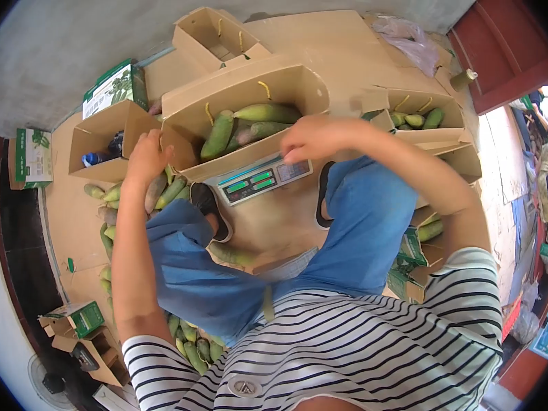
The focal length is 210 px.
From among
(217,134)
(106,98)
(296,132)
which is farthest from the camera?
(106,98)

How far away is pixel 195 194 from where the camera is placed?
725 mm

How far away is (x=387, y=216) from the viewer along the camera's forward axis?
0.31 meters

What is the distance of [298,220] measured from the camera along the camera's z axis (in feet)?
2.54

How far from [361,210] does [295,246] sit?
0.45m

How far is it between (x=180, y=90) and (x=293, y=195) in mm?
514

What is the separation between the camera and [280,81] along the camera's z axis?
466 millimetres

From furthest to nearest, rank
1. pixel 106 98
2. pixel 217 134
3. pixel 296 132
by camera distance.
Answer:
pixel 106 98
pixel 217 134
pixel 296 132

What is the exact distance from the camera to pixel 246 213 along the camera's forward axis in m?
0.77

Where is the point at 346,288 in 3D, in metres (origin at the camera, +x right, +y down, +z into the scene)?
(0.150, 0.174, 0.398)

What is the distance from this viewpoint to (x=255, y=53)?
0.52 metres

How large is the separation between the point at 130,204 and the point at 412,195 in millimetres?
445

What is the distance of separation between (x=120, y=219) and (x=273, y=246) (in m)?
0.58

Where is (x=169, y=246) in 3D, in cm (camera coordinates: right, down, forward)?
(-18.9, 7.4, 34.4)

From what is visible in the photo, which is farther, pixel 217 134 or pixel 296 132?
pixel 217 134

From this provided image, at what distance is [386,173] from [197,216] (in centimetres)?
49.4

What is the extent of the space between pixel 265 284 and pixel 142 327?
0.30 metres

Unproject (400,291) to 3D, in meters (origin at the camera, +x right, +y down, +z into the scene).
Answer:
(0.462, 0.316, 0.622)

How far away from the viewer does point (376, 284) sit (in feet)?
1.28

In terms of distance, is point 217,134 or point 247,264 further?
point 247,264

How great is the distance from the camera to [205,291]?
0.35 metres

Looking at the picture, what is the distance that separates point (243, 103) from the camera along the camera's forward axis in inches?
19.60
